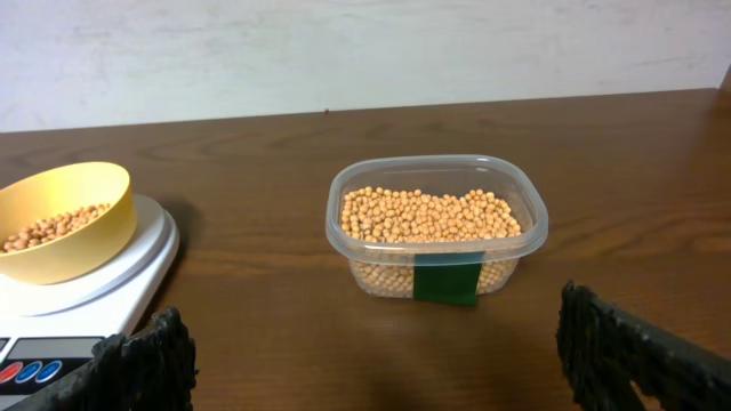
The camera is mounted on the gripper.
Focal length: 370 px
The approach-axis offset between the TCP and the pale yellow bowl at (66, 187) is 23.7 cm.
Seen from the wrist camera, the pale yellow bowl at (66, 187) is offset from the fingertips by 27.1 cm to the left.
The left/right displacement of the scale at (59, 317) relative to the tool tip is 22.8 cm to the left.
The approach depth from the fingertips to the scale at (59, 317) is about 14.2 cm.
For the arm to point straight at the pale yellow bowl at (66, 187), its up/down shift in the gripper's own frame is 5.5 cm down.
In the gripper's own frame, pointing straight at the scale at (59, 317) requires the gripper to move down.
